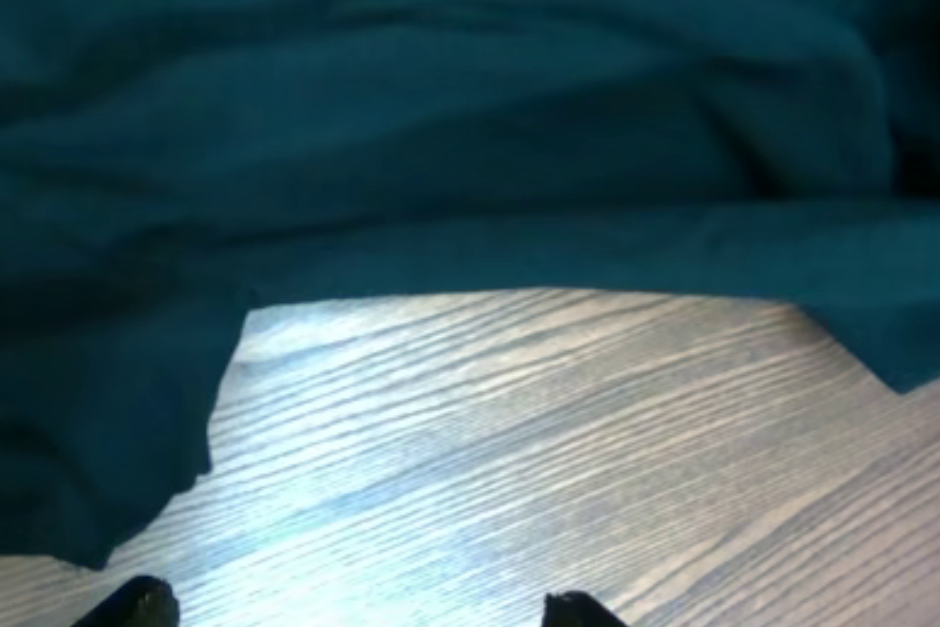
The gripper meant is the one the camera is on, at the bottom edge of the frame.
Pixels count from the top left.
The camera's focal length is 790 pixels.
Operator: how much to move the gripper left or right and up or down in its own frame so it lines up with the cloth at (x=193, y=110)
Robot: left 58 mm and up 24 mm
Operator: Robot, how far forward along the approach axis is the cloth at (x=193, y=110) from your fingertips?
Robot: 205 mm
